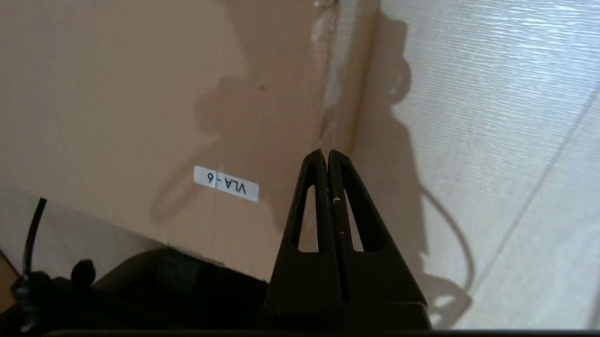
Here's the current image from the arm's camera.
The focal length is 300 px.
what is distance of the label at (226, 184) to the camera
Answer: about 0.156 metres
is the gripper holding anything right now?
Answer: doesn't look like it, the fingers are closed together
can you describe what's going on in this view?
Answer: a black two-fingered gripper points at a brown cardboard surface with a small white sticker on it. to the right is a pale, shiny surface with a faint line across it, and shadows fall over both. some dark equipment and a cable show up at the lower left.
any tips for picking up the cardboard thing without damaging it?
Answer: grip gently, don't crush it
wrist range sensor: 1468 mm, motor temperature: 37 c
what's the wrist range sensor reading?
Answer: 1468 mm
